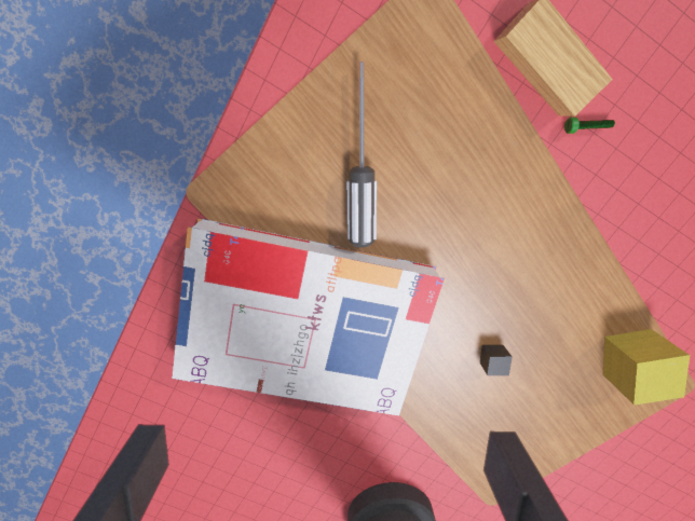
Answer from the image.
[request] Between the block at x=495, y=359 and the bolt at x=577, y=124, which is further from where the shot was taken?
A: the block B: the bolt
[reply] A
[request] please estimate depth for point x=571, y=326
A: 36.2 cm B: 51.1 cm
[reply] A
[request] If I'm looking through this camera, how far away is point x=675, y=195?
A: 55.1 cm B: 32.7 cm C: 19.4 cm
[reply] B
[request] Compared with the screwdriver at x=362, y=190, is point x=468, y=398 closer to the camera?
A: Yes B: No
[reply] B
[request] Estimate the distance between the camera and the book at x=300, y=317.
A: 13.2 cm B: 8.5 cm C: 20.6 cm D: 31.9 cm
[reply] D
[request] Please tell me whether point x=345, y=415 or point x=66, y=172 is farther from the camera.
A: point x=345, y=415 B: point x=66, y=172
[reply] B
[request] Find the depth of point x=546, y=323.
A: 75.2 cm B: 36.0 cm
[reply] B
